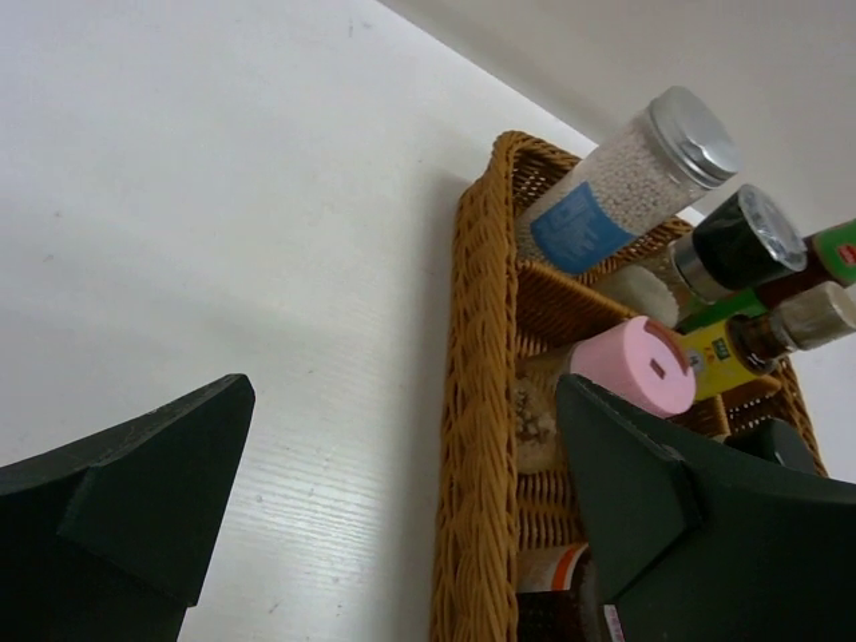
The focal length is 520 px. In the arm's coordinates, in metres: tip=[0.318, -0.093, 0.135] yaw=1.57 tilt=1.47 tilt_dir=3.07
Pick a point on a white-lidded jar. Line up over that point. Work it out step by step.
White-lidded jar: pixel (673, 153)
Where the gripper would land: (272, 488)
Error right in the image: about 0.137 m
Error up in the image: about 0.151 m
Image right, in the arm's axes = (cos(yaw), sin(yaw)) = (cos(1.57), sin(1.57)) = (0.001, 1.000)
Image up, in the arm's axes = (-sin(yaw), cos(yaw)) = (-1.000, 0.001)
Move = error right * image right + error up * image up = 0.137 * (0.001, 1.000) + 0.151 * (-1.000, 0.001) = (-0.151, 0.137) m
Goal = tip + move = (0.318, -0.093) + (-0.151, 0.137) = (0.167, 0.044) m
Length of the move = sqrt((-0.151)^2 + 0.137^2) = 0.204 m
Lined up before the move (within 0.02 m)? 0.204 >= 0.02, so no
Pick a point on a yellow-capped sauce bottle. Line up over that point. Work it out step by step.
Yellow-capped sauce bottle: pixel (738, 348)
Where the gripper would land: (272, 488)
Error right in the image: about 0.216 m
Error up in the image: about 0.078 m
Image right, in the arm's axes = (cos(yaw), sin(yaw)) = (cos(1.57), sin(1.57)) = (0.001, 1.000)
Image up, in the arm's axes = (-sin(yaw), cos(yaw)) = (-1.000, 0.001)
Move = error right * image right + error up * image up = 0.216 * (0.001, 1.000) + 0.078 * (-1.000, 0.001) = (-0.078, 0.216) m
Goal = tip + move = (0.318, -0.093) + (-0.078, 0.216) = (0.240, 0.123) m
Length of the move = sqrt((-0.078)^2 + 0.216^2) = 0.230 m
Lined up before the move (within 0.02 m)? 0.230 >= 0.02, so no
